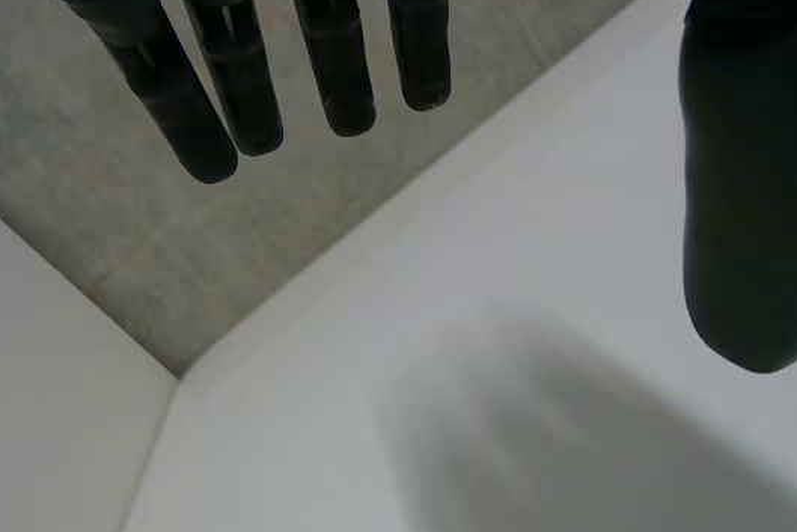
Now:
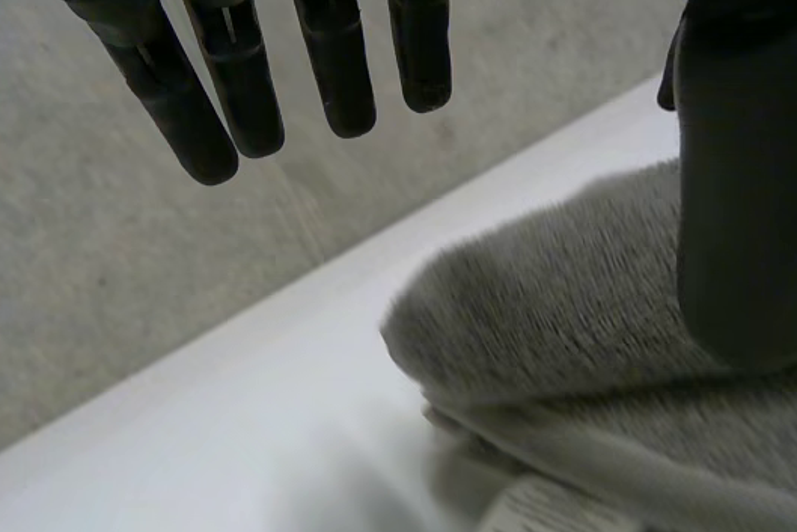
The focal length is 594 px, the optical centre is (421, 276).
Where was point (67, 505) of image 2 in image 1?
[405, 276]
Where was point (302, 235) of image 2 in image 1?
[527, 39]
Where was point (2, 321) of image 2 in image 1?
[285, 157]
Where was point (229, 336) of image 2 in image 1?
[482, 142]
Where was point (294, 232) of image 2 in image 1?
[520, 37]
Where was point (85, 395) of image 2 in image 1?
[358, 216]
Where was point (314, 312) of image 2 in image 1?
[570, 99]
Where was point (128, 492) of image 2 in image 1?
[463, 252]
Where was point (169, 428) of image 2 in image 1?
[470, 209]
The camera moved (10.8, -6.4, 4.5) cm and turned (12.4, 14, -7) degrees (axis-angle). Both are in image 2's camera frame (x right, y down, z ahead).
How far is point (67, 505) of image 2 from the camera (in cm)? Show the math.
Same point in image 1: (405, 276)
Lens distortion: small
With the camera's turn undone = (405, 276) rotated by (-12.4, -14, 7) degrees = (245, 398)
Disparity in x = 245 − 67 = 178 px
Pixels from centre = 245 − 421 = -176 px
Depth = (focal length × move right − pixels from centre × move ahead) ÷ disparity = (594 × 10.8 − (-176) × 4.5) ÷ 178 = (6415.2 − (-792)) ÷ 178 = 7207.2 ÷ 178 = 40.5 cm
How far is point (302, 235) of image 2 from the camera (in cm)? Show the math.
Same point in image 1: (527, 39)
Lens distortion: small
With the camera's turn undone = (527, 39) rotated by (-12.4, -14, 7) degrees = (397, 186)
Disparity in x = 397 − 302 = 95 px
Pixels from centre = 397 − 421 = -24 px
Depth = (focal length × move right − pixels from centre × move ahead) ÷ disparity = (594 × 10.8 − (-24) × 4.5) ÷ 95 = (6415.2 − (-108)) ÷ 95 = 6523.2 ÷ 95 = 68.7 cm
